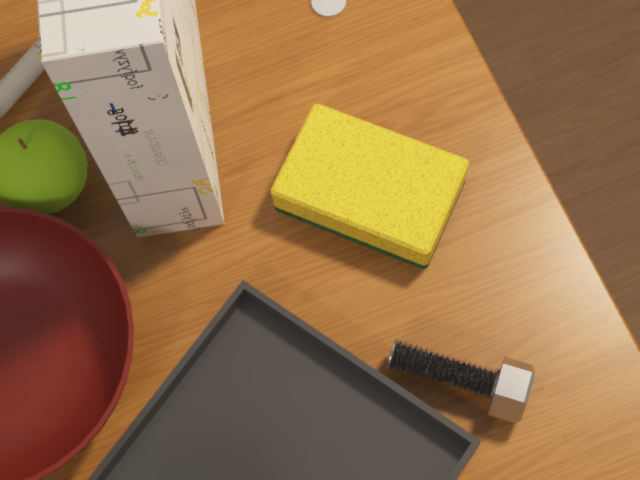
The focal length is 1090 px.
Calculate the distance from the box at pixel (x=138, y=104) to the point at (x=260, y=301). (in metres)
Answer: roughly 0.166 meters
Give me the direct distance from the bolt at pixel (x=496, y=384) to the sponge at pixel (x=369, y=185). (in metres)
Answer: roughly 0.142 meters
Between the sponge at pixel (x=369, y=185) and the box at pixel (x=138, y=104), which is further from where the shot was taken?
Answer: the sponge
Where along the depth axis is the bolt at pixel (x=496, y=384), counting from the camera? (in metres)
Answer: roughly 0.616 meters
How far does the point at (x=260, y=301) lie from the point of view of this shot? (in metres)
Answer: roughly 0.654 meters
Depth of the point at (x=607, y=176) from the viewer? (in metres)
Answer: roughly 1.663 meters
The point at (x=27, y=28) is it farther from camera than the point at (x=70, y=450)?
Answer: yes
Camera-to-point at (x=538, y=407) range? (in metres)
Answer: roughly 0.635 meters
